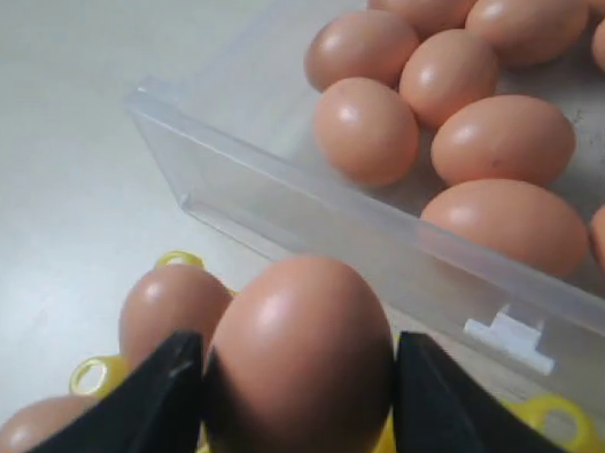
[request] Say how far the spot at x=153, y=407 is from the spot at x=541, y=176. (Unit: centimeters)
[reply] 18.1 cm
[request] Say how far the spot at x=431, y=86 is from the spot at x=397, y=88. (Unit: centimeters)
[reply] 3.4 cm
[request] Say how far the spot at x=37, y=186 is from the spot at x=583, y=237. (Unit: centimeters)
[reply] 27.4 cm
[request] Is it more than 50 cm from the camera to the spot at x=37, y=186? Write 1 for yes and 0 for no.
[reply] 0
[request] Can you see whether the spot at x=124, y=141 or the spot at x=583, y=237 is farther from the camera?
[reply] the spot at x=124, y=141
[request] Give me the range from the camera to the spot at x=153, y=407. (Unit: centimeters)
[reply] 8.6 cm
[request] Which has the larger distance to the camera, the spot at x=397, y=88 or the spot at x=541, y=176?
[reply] the spot at x=397, y=88
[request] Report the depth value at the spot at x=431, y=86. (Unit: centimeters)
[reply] 24.6 cm
